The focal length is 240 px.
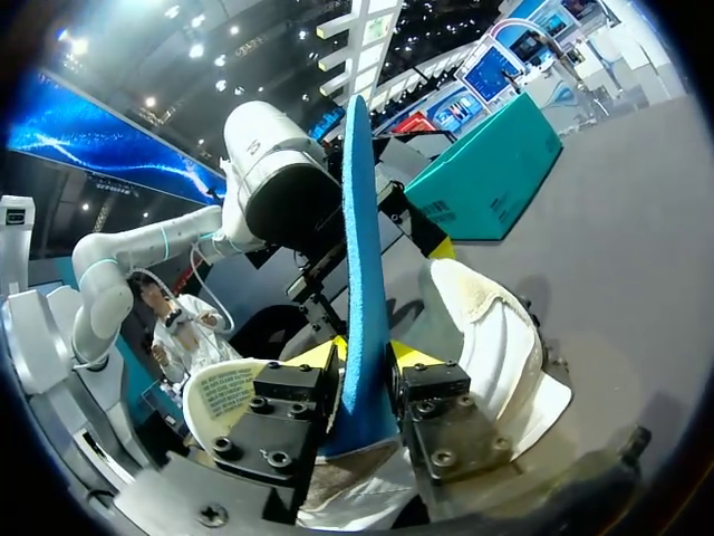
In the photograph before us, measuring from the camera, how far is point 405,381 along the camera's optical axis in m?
0.08

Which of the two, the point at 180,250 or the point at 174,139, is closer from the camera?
the point at 180,250

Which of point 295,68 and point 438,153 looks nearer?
point 438,153

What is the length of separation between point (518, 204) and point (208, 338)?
1.60 metres

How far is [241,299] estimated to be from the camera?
2447 mm

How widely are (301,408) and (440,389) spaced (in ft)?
0.16

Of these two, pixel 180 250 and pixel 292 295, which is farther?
pixel 180 250

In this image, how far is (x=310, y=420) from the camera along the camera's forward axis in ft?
0.21

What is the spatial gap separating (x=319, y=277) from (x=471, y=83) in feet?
25.38

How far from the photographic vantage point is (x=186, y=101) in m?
3.25

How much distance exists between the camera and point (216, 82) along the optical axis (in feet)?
11.26

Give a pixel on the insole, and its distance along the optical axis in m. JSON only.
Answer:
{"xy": [359, 223], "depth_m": 0.102}

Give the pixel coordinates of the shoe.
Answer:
[491, 336]

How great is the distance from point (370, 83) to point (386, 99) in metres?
0.78

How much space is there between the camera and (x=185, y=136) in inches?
154.14

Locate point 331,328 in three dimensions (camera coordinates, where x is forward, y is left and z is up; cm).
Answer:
(17.9, 2.4, -5.6)

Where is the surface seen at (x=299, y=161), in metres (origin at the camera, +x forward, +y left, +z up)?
(0.145, 0.042, 0.064)

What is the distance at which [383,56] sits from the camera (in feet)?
17.84

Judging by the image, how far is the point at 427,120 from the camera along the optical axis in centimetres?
617.5
